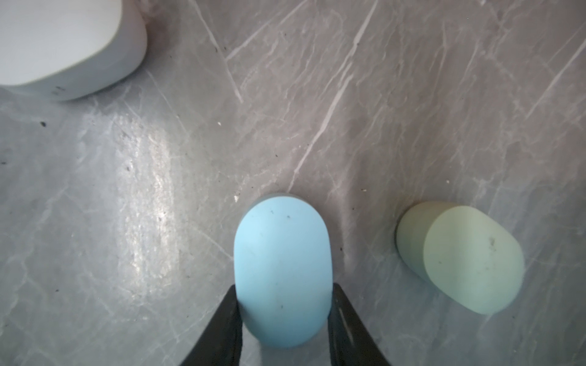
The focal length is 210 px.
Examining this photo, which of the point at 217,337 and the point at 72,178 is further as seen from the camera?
the point at 72,178

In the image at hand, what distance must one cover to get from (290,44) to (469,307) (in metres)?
0.150

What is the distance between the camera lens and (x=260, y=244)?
0.260ft

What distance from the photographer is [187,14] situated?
10.0 cm

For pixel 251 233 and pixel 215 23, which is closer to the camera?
pixel 251 233

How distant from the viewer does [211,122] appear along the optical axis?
0.103 metres

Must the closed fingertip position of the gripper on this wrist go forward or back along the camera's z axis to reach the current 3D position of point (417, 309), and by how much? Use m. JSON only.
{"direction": "forward", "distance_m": 0.028}

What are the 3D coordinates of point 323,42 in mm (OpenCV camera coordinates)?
(20, -67, 109)

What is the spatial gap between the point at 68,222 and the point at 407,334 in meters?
0.188

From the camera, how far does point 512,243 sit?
99mm

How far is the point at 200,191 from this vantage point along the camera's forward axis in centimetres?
10.3

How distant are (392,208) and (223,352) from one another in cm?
10.2

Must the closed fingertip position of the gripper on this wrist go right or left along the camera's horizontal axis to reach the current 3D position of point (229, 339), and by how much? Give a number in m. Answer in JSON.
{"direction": "left", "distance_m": 0.019}

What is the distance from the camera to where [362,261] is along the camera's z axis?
0.116 meters

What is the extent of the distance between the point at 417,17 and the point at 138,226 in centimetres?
18.1

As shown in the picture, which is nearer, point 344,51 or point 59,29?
point 59,29

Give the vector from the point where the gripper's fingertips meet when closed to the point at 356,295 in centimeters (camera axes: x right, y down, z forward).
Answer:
(4.0, 1.2, 2.2)

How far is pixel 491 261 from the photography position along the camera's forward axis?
3.80 inches

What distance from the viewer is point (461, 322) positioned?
0.126 meters

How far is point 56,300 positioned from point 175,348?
59 millimetres

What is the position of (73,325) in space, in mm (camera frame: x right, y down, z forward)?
(-102, 67, 98)

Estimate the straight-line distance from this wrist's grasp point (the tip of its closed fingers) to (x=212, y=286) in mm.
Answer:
39

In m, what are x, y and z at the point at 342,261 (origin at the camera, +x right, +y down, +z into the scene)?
(0.031, 0.044, 0.115)

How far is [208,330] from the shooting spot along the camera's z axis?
0.220ft

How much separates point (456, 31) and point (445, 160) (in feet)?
0.229
